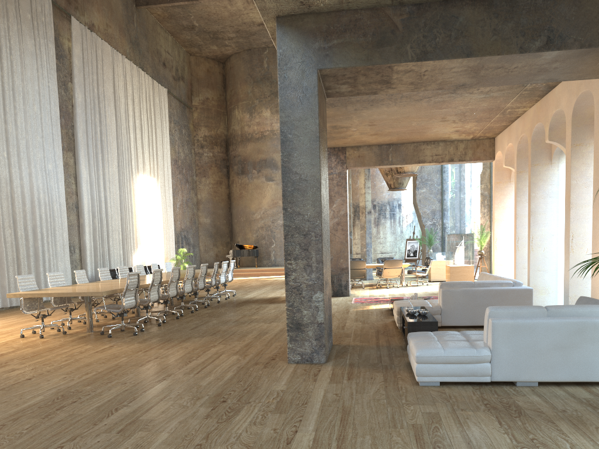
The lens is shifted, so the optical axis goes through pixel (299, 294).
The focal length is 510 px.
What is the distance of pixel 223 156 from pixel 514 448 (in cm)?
2722

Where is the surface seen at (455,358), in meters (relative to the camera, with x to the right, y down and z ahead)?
(1.44, 0.59, 4.74)

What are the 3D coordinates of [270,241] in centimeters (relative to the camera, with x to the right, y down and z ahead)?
(-153, -276, 2719)

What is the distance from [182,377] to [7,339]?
4519 millimetres

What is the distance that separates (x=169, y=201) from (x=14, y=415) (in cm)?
2005

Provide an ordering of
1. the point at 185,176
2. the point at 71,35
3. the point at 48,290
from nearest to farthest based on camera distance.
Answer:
the point at 48,290
the point at 71,35
the point at 185,176

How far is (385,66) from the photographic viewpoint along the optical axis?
220 inches

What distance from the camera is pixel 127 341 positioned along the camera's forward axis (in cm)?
781

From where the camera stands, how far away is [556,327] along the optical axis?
462cm

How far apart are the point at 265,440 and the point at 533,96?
8.31 meters

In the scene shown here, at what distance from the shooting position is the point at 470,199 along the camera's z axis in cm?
2760

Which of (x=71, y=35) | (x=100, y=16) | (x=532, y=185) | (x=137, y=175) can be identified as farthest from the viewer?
(x=137, y=175)

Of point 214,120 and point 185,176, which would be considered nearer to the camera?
point 185,176

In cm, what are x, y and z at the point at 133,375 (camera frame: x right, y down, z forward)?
(-182, 89, 564)

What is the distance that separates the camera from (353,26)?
551cm

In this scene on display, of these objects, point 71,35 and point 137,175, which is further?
point 137,175

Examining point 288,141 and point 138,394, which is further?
point 288,141

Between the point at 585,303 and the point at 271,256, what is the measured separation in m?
22.5

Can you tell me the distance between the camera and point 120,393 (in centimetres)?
493

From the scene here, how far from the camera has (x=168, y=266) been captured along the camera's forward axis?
14.8m

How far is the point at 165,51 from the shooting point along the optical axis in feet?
77.8

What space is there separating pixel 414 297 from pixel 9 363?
676 cm

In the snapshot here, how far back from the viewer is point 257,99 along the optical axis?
26.6 meters
